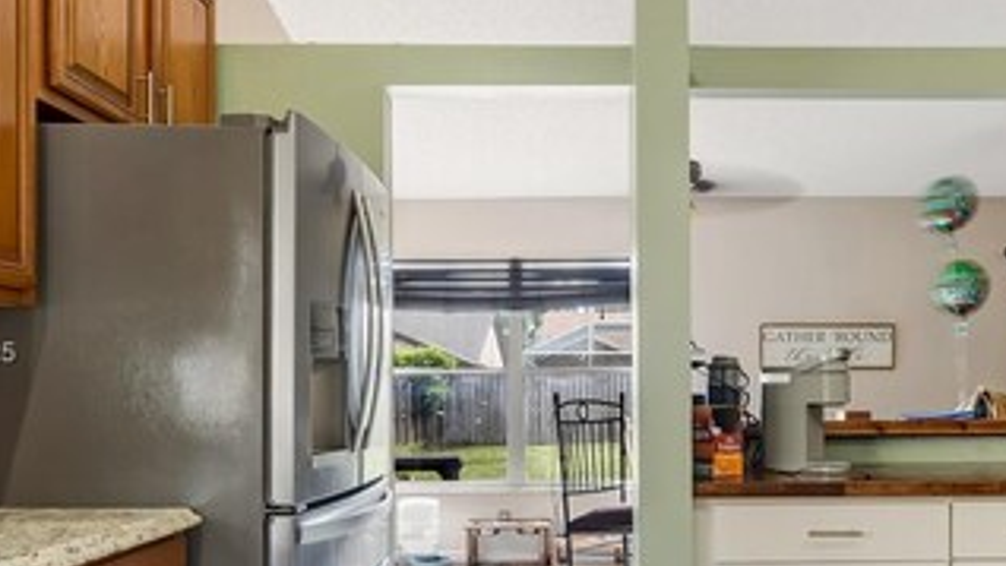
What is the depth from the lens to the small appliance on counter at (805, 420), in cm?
262.1
